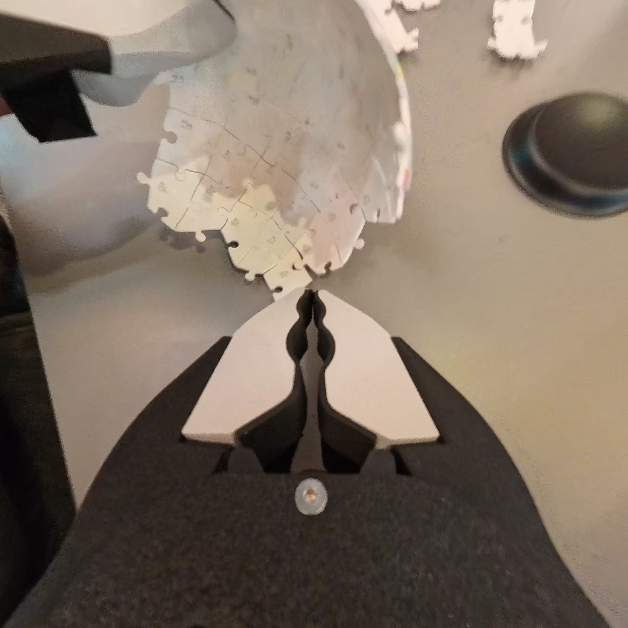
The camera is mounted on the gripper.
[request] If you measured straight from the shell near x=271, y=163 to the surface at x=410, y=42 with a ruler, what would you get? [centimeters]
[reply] 15.0
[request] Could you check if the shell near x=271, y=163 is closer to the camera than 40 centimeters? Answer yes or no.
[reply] Yes.
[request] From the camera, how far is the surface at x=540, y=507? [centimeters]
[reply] 12.8
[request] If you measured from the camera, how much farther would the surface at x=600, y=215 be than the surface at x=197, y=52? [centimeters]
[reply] 5.6
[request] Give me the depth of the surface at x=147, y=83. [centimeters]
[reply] 11.6
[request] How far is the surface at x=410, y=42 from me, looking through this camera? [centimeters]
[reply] 19.4
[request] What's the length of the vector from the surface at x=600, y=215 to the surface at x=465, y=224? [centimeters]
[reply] 7.7
